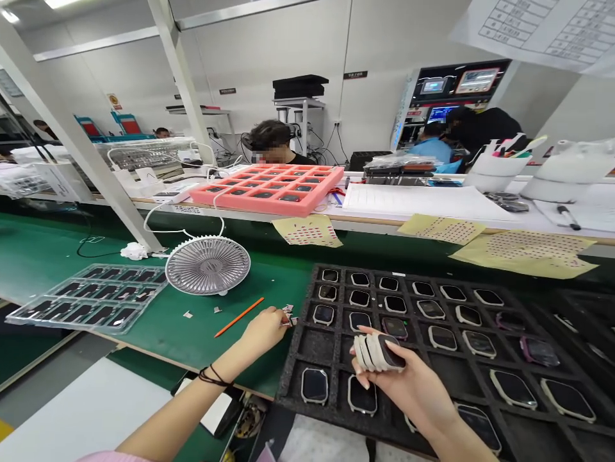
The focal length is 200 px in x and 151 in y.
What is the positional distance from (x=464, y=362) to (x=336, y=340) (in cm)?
20.2

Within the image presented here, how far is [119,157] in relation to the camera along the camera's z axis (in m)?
0.61

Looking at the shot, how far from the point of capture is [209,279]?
0.41 meters

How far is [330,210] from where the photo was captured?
0.45m

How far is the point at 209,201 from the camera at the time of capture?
0.48 metres

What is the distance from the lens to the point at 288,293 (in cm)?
51.5

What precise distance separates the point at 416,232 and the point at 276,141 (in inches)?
34.78

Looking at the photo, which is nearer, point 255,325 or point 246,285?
point 255,325

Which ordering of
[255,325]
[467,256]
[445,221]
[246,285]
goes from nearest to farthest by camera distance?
[255,325]
[445,221]
[467,256]
[246,285]

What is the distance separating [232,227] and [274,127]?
2.324ft

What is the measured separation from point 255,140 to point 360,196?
32.03 inches

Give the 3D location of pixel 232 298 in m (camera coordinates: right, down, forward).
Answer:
(-0.189, 0.223, 0.488)

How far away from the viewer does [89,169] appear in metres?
0.44

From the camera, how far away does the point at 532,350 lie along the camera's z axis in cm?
38.4

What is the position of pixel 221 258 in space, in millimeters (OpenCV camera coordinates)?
(-188, 80, 427)

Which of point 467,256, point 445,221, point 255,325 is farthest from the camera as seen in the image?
point 467,256

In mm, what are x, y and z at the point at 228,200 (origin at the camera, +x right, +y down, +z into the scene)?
(-182, -91, 452)

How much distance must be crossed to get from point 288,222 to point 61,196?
62.4 centimetres

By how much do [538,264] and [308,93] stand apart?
102.40 inches

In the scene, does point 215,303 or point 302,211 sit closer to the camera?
point 302,211

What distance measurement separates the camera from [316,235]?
0.48m

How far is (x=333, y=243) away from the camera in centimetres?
50.5
